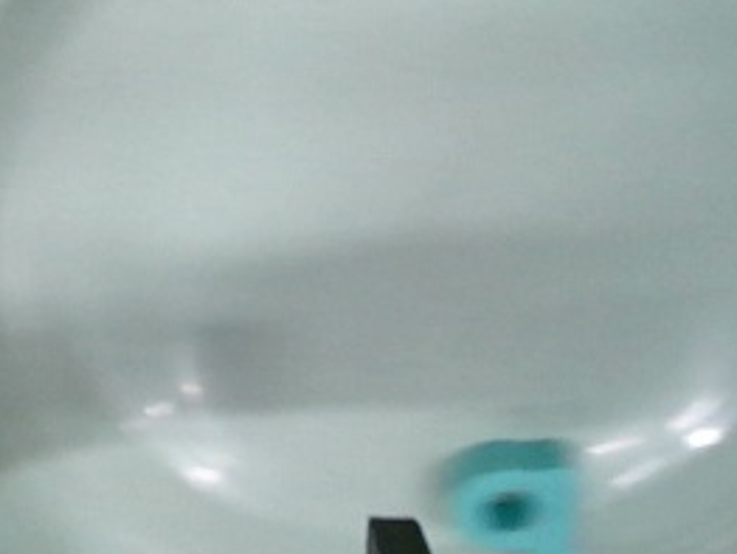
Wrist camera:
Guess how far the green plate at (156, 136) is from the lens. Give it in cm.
approx. 18.1 cm
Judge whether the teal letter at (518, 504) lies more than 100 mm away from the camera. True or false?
true
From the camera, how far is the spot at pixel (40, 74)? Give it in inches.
approx. 6.6 in
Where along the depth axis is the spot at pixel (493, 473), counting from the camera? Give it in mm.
approx. 223 mm
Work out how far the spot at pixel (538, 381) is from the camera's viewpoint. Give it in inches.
approx. 8.5 in
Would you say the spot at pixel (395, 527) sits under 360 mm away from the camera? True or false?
true
